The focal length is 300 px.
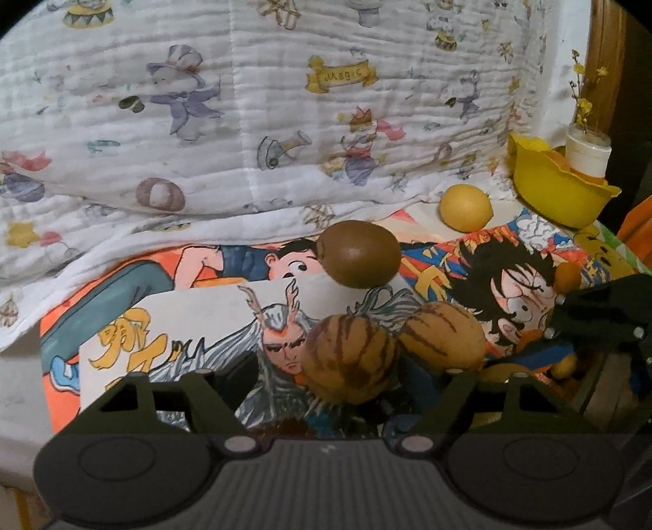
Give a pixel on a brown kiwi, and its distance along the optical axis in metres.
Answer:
(359,252), 0.213 metres

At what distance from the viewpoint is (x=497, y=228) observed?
334 millimetres

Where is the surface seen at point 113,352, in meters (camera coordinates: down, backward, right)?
(0.044, -0.151, -0.135)

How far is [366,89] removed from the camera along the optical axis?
223 millimetres

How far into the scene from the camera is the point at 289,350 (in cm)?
18.9

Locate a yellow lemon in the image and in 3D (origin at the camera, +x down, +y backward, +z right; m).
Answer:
(465, 207), at (-0.081, -0.299, 0.148)

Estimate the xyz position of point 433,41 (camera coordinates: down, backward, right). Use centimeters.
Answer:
(-23.8, -21.5, 10.4)

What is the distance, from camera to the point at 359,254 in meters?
0.213

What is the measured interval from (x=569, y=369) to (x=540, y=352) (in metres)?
0.070

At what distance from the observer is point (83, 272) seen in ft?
0.563

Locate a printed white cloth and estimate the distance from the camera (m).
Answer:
(245, 101), 0.182 m

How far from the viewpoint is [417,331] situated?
162 mm

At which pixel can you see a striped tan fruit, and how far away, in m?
[351,361], 0.139 m

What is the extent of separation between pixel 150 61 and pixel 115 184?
3.60 inches

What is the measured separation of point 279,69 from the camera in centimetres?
17.6

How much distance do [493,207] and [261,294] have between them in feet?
1.154

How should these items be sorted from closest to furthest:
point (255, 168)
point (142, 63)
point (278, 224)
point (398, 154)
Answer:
point (142, 63) → point (255, 168) → point (278, 224) → point (398, 154)

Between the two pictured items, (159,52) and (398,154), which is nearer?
(159,52)

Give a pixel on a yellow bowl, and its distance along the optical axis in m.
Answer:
(558,191), 0.337 m

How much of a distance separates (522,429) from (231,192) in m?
0.233

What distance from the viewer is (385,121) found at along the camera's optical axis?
25.7 centimetres

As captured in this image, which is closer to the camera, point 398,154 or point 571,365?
point 571,365
